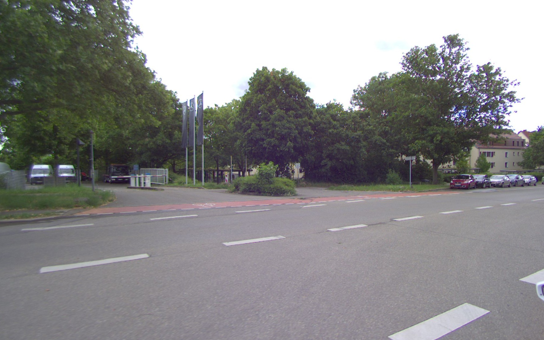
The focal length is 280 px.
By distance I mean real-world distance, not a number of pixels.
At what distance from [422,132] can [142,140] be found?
3297 centimetres

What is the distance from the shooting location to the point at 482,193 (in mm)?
20247

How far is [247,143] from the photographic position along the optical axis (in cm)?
2869

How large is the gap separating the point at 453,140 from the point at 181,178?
98.5 ft

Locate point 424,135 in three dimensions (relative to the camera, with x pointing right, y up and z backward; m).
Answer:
(16.32, 3.50, -30.14)

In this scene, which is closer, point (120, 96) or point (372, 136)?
point (120, 96)

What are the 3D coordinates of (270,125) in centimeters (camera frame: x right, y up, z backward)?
(-13, 420, -2783)

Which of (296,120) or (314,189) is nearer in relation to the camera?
(314,189)

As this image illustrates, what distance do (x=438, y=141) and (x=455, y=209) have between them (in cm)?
2274

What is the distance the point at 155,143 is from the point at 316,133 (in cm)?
1983

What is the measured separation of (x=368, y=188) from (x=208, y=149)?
975 inches

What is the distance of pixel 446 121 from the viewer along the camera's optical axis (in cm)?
3081

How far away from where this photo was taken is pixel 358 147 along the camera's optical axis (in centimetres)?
3043

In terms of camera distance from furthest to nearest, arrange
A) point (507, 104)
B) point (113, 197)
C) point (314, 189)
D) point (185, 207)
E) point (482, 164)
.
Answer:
point (482, 164)
point (507, 104)
point (314, 189)
point (113, 197)
point (185, 207)

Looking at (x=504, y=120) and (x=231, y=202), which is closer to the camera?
(x=231, y=202)

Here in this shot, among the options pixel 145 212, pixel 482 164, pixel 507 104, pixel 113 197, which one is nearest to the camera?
pixel 145 212

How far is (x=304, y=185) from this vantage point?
2742 centimetres

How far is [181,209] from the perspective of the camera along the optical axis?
1092 cm

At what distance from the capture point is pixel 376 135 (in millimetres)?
32217

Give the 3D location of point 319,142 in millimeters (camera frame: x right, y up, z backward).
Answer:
(5349, 2982, -32189)

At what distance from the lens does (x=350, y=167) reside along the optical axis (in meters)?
33.6

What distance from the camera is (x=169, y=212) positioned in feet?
32.6

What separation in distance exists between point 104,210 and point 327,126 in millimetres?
24829
